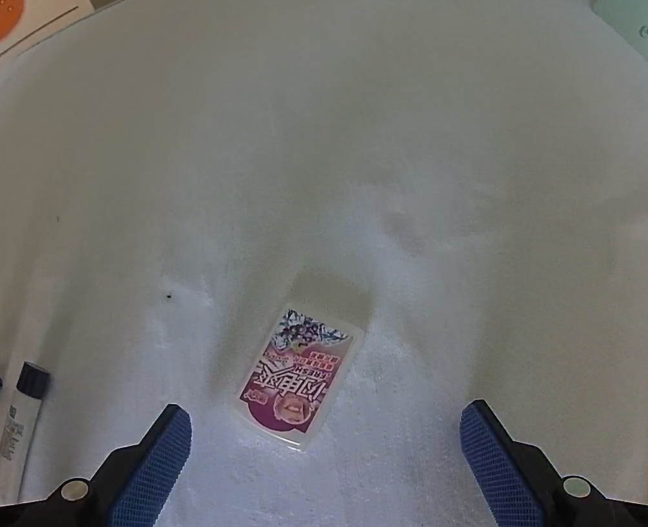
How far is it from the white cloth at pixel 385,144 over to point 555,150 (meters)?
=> 0.082 meters
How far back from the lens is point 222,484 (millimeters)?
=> 108 millimeters
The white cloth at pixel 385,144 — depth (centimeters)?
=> 16.5 centimeters
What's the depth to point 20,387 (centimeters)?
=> 12.0 centimeters
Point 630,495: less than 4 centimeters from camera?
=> nope
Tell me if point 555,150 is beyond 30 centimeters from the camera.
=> nope
